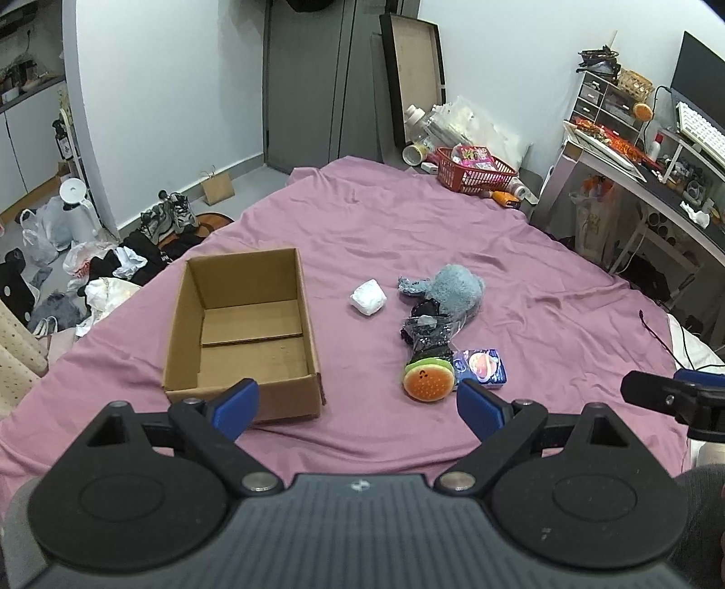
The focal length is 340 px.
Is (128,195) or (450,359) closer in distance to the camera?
(450,359)

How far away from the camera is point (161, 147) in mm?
1131

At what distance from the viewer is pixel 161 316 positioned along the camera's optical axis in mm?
434

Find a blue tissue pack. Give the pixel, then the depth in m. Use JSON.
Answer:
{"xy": [483, 367], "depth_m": 0.393}

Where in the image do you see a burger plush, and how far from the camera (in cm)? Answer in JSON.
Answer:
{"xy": [428, 379], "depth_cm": 36.0}

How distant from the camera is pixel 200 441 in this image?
0.233 ft

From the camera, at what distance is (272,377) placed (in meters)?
0.392

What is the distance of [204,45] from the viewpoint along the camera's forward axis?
99.1cm

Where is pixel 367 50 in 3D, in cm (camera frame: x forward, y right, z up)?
(104.7, 3.4, 98.4)

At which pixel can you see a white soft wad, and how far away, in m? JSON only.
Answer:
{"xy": [368, 296], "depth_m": 0.464}

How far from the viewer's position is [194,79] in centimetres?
106.5

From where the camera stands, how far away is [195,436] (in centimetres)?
7.3

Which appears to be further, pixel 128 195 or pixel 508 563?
pixel 128 195

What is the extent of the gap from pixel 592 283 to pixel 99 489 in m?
0.745

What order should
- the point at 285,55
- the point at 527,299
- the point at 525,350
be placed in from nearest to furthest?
the point at 525,350, the point at 527,299, the point at 285,55

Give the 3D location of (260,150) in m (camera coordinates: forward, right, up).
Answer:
(1.639, -0.533, 0.823)

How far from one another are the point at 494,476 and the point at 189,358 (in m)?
0.375

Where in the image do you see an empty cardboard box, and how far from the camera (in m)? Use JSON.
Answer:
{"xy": [244, 344], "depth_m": 0.420}

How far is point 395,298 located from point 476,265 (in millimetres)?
172

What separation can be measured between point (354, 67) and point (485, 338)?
1.224 m

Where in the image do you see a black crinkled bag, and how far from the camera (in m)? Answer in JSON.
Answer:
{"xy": [425, 330], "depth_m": 0.407}

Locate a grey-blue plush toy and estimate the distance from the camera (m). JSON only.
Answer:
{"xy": [453, 286], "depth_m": 0.425}

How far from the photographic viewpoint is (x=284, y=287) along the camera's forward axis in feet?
1.504
